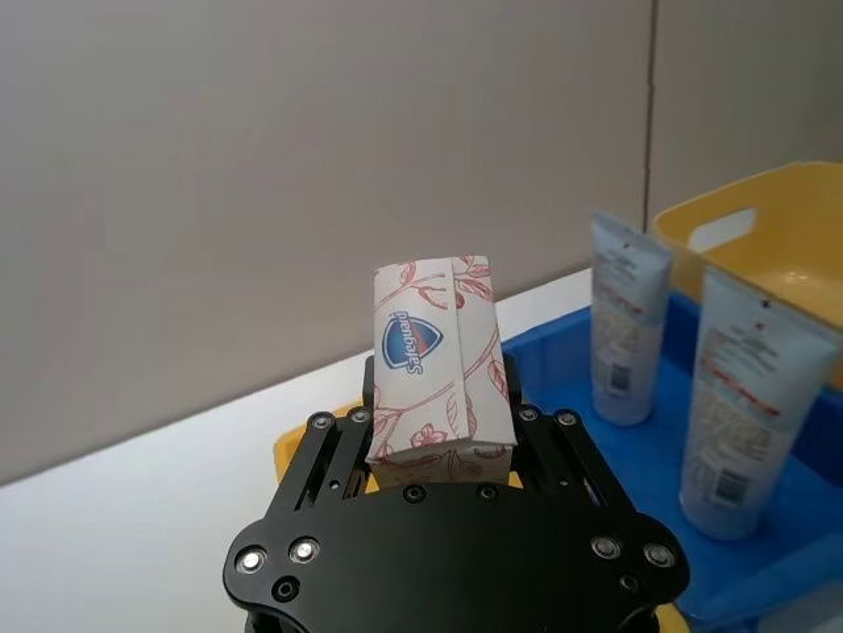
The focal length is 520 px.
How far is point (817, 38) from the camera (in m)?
0.60
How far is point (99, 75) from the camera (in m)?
0.36
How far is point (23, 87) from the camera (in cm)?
34.5
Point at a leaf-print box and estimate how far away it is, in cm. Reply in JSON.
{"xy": [443, 422], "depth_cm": 13.7}
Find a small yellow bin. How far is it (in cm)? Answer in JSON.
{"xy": [768, 227], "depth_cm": 50.7}
